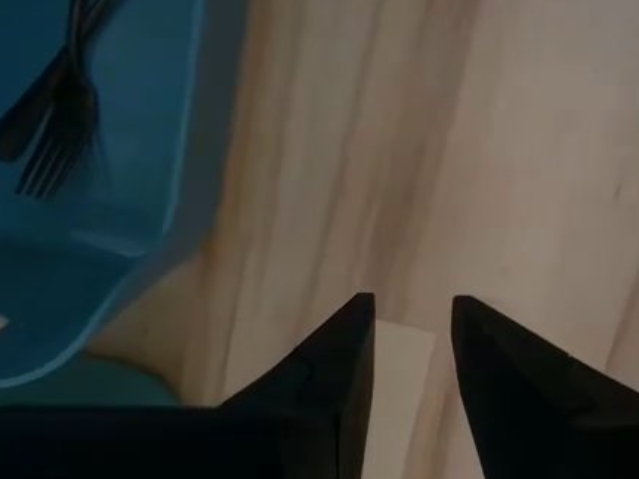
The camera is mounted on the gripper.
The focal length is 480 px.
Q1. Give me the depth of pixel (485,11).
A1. 22.9 cm

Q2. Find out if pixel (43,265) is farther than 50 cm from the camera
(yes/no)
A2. No

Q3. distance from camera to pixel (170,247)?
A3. 20.6 cm

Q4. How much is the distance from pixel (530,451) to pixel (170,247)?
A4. 17.0 cm

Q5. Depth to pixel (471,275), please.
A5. 24.9 cm

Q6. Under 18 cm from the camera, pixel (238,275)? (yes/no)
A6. No

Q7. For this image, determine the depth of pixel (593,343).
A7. 24.0 cm

